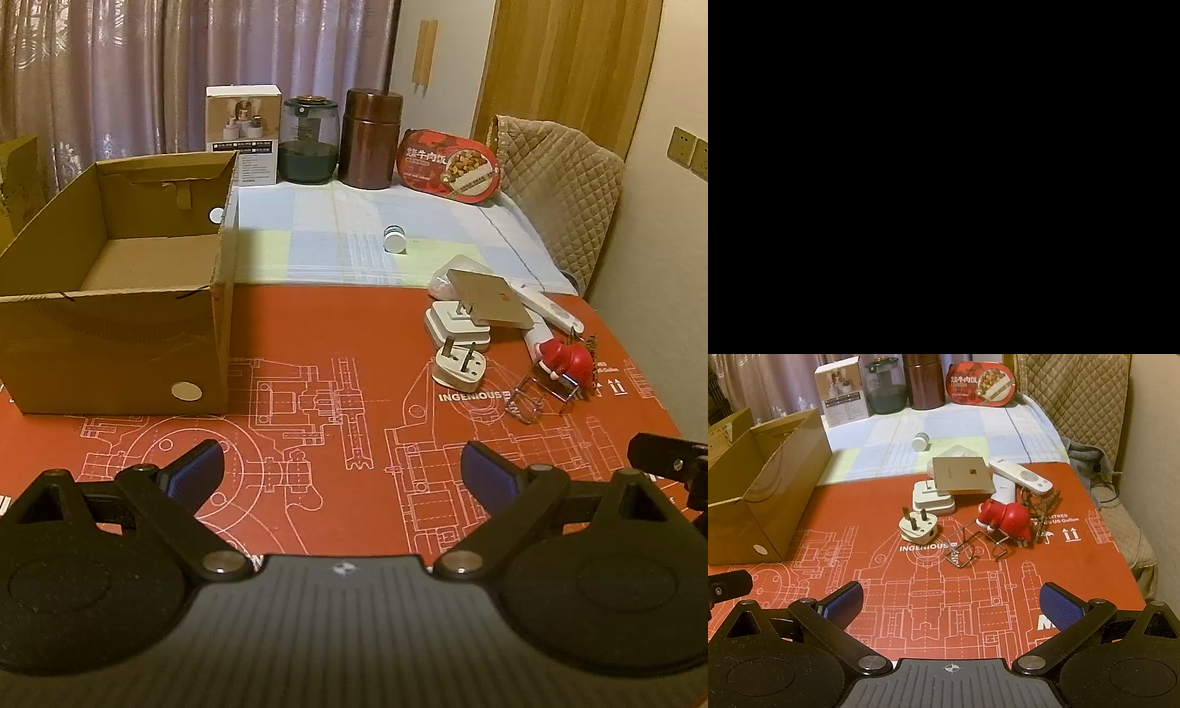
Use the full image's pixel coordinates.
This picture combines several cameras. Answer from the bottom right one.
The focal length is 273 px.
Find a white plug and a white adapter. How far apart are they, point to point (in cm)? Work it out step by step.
White plug: pixel (918, 528), depth ≈ 37.3 cm
White adapter: pixel (932, 500), depth ≈ 40.0 cm
Offset in the image plane ≈ 4.3 cm
Depth offset = 40.0 − 37.3 = 2.7 cm
Total distance = √(offset in the image plane² + depth offset²) = √(4.3² + 2.7²) = 5.1 cm
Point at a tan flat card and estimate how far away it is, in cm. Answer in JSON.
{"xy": [963, 477], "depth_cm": 42.5}
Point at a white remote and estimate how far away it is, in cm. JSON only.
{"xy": [1021, 477], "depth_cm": 43.5}
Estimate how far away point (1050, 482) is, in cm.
43.3
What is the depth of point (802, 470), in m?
0.46
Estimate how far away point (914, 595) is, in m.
0.32
